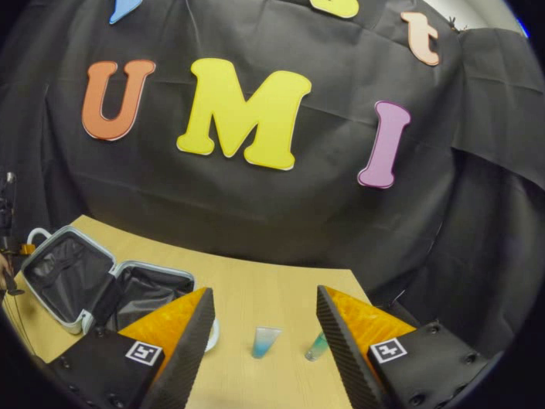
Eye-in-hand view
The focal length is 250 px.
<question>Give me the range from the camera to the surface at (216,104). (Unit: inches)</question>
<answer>The camera is 24.6 inches from the surface at (216,104).</answer>
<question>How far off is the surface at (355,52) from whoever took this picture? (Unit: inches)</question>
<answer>It's 23.6 inches away.</answer>
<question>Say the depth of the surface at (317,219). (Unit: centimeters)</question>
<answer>77.5 centimeters or so.</answer>
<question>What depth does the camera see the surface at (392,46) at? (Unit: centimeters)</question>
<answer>Close to 59.6 centimeters.</answer>
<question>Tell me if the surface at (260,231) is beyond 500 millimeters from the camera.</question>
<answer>yes</answer>
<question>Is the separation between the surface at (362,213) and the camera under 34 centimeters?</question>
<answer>no</answer>
